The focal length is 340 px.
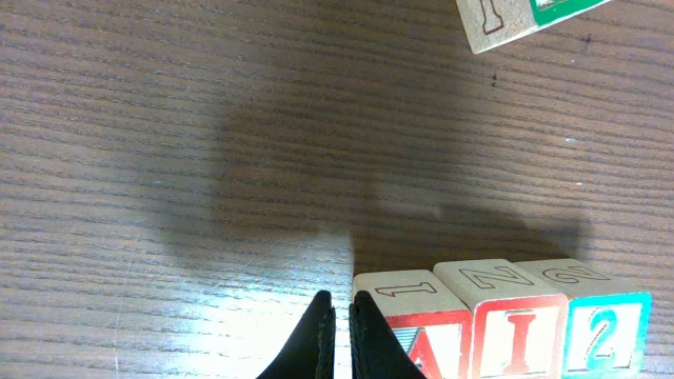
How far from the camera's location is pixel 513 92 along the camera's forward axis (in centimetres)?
12.0

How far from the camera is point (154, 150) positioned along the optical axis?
0.346ft

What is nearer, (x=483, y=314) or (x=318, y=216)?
(x=483, y=314)

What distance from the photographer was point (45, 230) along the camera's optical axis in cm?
10.5

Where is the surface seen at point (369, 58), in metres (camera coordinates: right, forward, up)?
(0.010, 0.111, 0.043)

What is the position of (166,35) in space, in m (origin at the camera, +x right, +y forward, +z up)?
(-0.051, 0.101, 0.046)

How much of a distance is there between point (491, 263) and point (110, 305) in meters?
0.13

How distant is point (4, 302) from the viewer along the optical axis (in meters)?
0.11

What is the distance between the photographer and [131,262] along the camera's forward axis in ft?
0.36

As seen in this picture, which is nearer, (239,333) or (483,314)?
(483,314)

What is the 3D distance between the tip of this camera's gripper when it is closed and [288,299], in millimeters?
30

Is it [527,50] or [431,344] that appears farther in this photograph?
[527,50]

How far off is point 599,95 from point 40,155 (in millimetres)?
189

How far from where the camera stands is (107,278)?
0.11 meters

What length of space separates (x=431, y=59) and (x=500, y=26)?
0.02 m

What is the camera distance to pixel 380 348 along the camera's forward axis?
66 millimetres

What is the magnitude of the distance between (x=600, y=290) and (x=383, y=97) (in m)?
0.09

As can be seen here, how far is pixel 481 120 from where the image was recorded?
0.12 metres

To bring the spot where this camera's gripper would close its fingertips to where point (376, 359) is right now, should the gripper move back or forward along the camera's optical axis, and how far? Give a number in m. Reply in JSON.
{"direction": "back", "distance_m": 0.033}

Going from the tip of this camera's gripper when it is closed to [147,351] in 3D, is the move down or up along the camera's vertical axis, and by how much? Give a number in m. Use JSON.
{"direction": "down", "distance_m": 0.021}

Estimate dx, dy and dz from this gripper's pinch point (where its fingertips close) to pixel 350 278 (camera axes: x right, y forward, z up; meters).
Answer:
(0.005, 0.027, 0.002)

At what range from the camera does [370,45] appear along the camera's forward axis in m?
0.11

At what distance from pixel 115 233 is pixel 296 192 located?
0.06 metres

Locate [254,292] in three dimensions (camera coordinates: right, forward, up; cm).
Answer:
(-2.9, 11.8, -3.5)

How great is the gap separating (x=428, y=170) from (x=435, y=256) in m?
0.03
